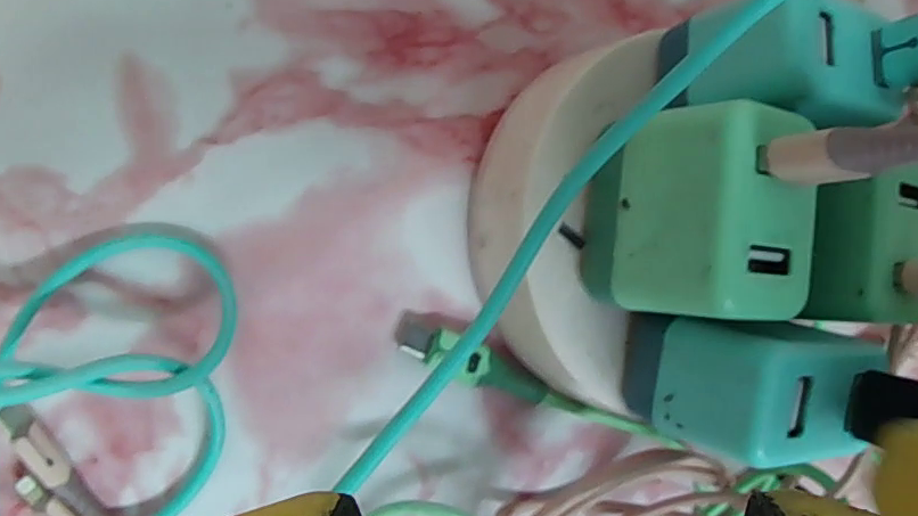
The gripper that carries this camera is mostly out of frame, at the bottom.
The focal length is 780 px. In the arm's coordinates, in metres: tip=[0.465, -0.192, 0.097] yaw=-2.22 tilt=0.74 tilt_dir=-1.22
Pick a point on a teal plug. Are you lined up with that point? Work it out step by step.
Teal plug: pixel (760, 395)
Where the gripper would land if it went straight down: (338, 391)
Gap right in the picture ≈ 0.061 m
Gap up in the picture ≈ 0.005 m
Picture right, in the arm's axes = (cos(yaw), sin(yaw)) = (cos(-2.22), sin(-2.22)) = (-0.605, -0.797)
Picture up, in the arm's axes = (-sin(yaw), cos(yaw)) = (0.797, -0.605)
Move = gap right × picture right + gap up × picture up = 0.061 × (-0.605, -0.797) + 0.005 × (0.797, -0.605) = (-0.033, -0.052) m
Target = tip + move = (0.465, -0.192) + (-0.033, -0.052) = (0.432, -0.244) m
Distance to move = √((-0.033)² + (-0.052)²) = 0.062 m
Lined up (within 0.02 m)? 0.062 ≥ 0.02, so no
